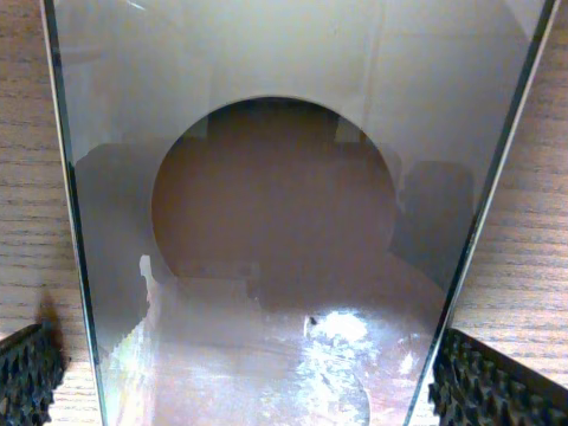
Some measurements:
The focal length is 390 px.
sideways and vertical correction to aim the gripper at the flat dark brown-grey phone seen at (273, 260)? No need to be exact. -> Right: 1 centimetre, then up: 3 centimetres.
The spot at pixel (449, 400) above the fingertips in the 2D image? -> No.
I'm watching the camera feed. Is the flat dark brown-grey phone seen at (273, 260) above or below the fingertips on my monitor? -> In the 2D image, the flat dark brown-grey phone seen at (273, 260) is above the fingertips.
